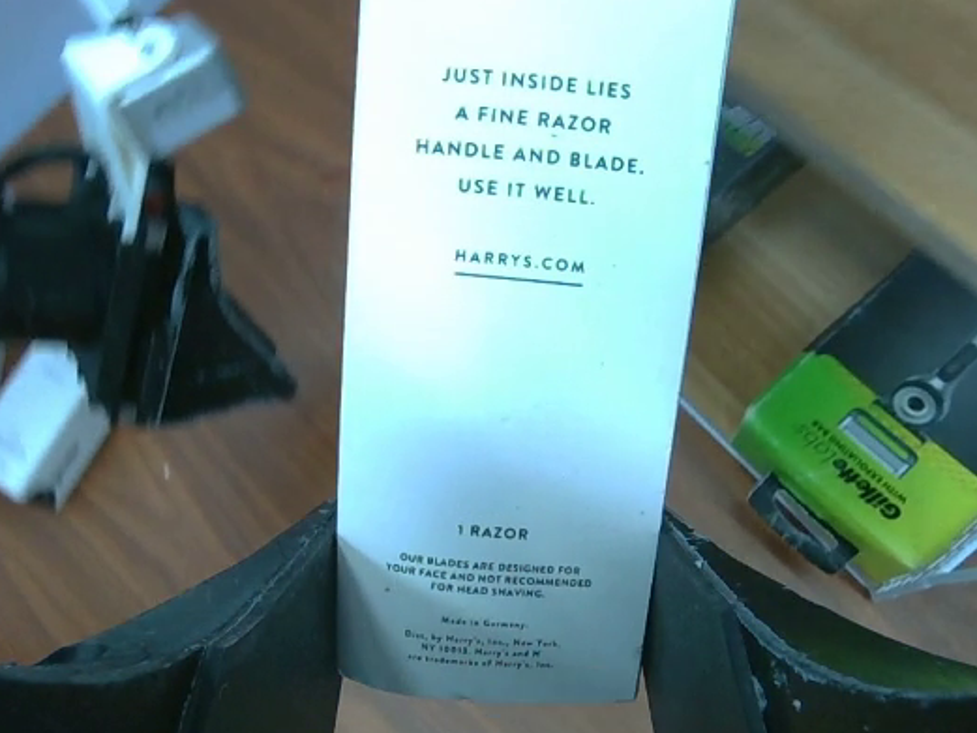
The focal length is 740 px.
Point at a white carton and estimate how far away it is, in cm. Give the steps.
Location: (537, 104)
Endpoints: (347, 319), (685, 337)
Span in the image = √((685 − 347)² + (337 − 319)²) = 338 px
True span ≈ 5.3 cm
Depth = focal length × true span / span in the image = 740 × 5.3 / 338 = 11.6 cm
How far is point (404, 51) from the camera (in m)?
0.11
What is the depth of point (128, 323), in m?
0.29
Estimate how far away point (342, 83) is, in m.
0.52
